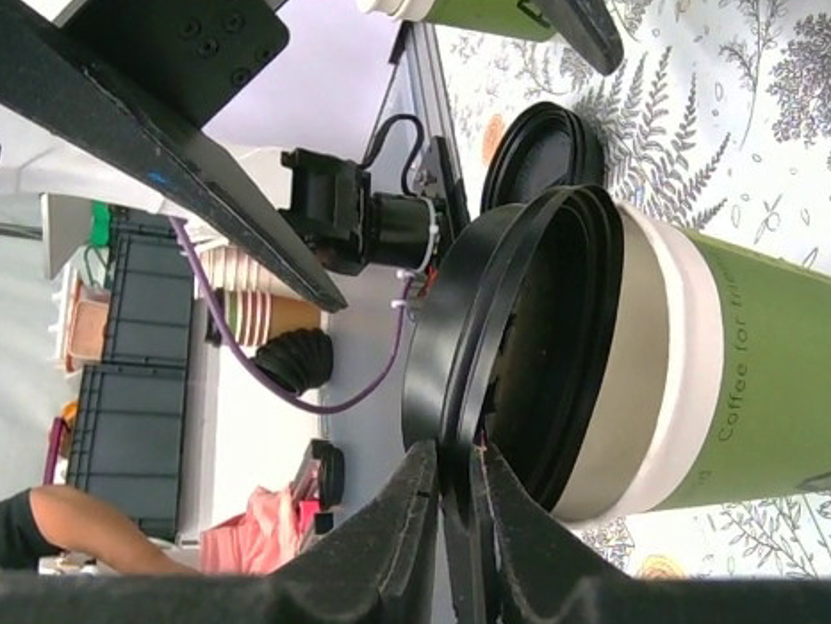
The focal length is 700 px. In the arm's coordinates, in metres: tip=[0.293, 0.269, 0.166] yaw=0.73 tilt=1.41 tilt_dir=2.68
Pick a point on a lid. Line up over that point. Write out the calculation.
Lid: pixel (514, 352)
Spot straight below the gripper: (709, 473)
Error right in the picture ≈ 0.011 m (as if seen from straight overhead; perspective puts the point's pixel left of the landing spot)
Error up in the picture ≈ 0.021 m
Picture right, in the arm's axes = (cos(yaw), sin(yaw)) = (cos(0.73), sin(0.73)) = (0.745, 0.667)
Picture up, in the arm's axes = (-sin(yaw), cos(yaw)) = (-0.667, 0.745)
Move = error right × picture right + error up × picture up = 0.011 × (0.745, 0.667) + 0.021 × (-0.667, 0.745) = (-0.006, 0.023) m
New position = tip + move = (0.293, 0.269) + (-0.006, 0.023) = (0.287, 0.292) m
Distance to move = √((-0.006)² + 0.023²) = 0.024 m
Lined up already (within 0.02 m)? 0.024 ≥ 0.02, so no
